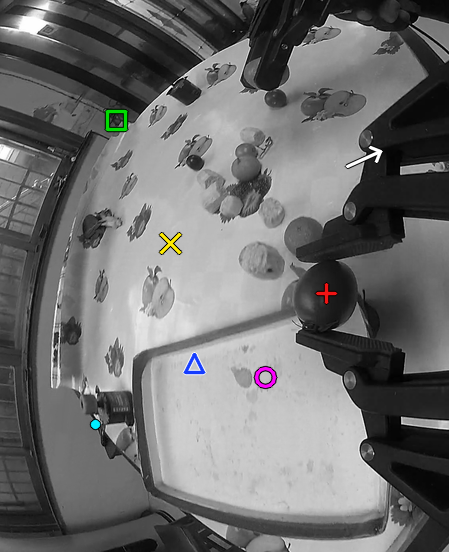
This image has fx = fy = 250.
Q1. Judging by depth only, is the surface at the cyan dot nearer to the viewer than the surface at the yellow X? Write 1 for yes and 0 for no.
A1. 0

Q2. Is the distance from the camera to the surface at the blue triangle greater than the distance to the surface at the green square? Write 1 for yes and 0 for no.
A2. 0

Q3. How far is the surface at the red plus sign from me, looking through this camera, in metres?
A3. approximately 0.099 metres

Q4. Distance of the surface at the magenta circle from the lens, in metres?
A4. approximately 0.211 metres

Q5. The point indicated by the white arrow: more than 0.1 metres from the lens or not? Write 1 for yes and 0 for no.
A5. 0

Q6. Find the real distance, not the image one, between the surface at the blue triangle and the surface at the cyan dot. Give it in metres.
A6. approximately 1.457 metres

